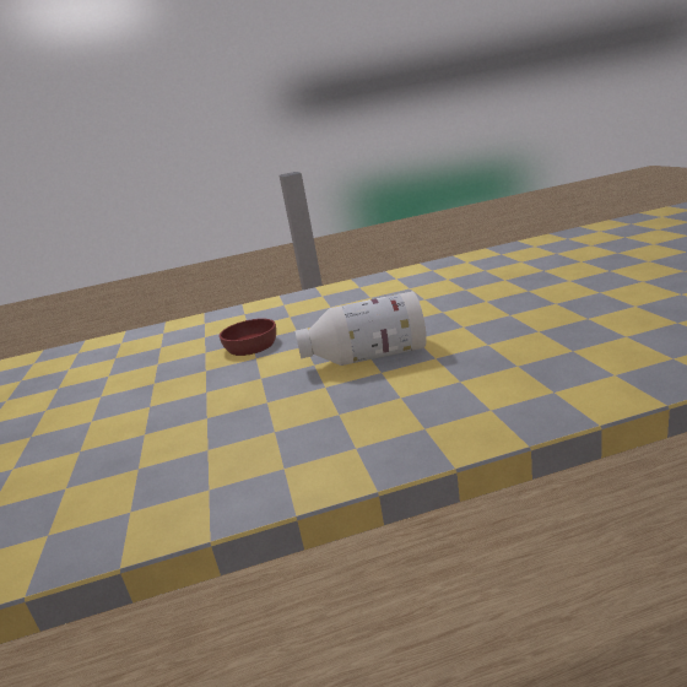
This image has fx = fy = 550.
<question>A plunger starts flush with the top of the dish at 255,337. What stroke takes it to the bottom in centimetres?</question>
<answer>2 cm</answer>
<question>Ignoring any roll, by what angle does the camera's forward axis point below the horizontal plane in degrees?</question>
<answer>23°</answer>
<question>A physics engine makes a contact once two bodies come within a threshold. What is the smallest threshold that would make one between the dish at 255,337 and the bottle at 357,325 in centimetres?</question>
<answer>7 cm</answer>
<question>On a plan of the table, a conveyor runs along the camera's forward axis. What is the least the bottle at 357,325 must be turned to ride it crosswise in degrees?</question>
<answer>9°</answer>
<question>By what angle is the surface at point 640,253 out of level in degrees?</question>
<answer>0°</answer>
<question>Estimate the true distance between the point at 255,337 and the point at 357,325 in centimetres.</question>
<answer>15 cm</answer>
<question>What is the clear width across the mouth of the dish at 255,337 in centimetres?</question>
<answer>6 cm</answer>
